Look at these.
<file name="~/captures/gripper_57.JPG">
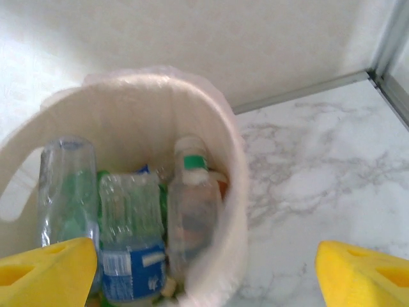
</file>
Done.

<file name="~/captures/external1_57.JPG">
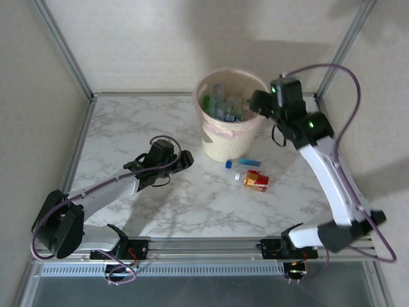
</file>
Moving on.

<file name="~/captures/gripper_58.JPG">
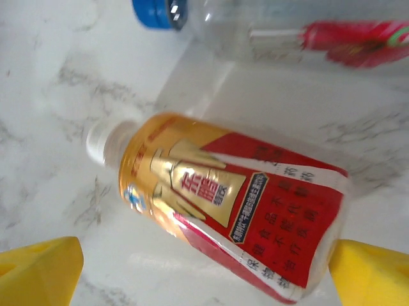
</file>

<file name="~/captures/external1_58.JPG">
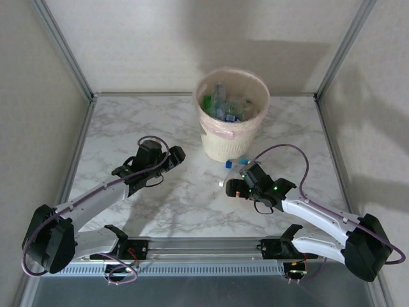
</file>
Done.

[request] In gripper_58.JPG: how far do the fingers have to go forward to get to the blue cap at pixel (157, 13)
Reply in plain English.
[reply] Something like 8.5 cm.
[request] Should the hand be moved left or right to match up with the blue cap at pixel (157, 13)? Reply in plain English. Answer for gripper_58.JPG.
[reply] left
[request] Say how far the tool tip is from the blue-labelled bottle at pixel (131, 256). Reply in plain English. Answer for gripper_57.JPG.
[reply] That's about 16.7 cm.
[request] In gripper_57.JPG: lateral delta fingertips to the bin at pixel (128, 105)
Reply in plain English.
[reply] Looks like 9.6 cm left.
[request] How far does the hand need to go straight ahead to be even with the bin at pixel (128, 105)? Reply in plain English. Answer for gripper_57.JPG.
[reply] 23.6 cm ahead.
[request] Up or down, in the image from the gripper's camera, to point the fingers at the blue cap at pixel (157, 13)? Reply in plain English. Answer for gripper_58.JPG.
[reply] It's up.
